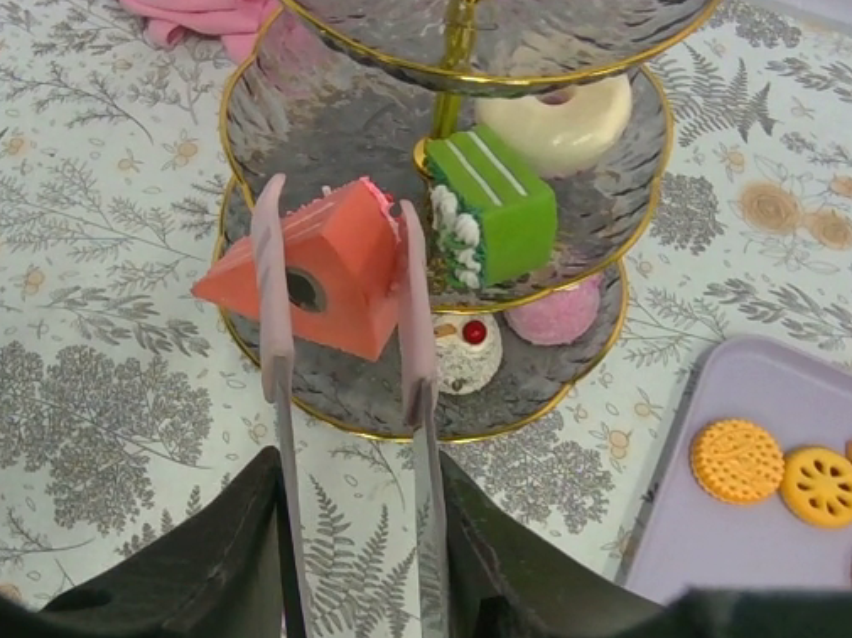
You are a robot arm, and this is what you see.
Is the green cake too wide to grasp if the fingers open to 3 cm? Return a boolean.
True

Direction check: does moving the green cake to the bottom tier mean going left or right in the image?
Left.

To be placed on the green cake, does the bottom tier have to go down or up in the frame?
Up.

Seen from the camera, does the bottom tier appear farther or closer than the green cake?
Farther.

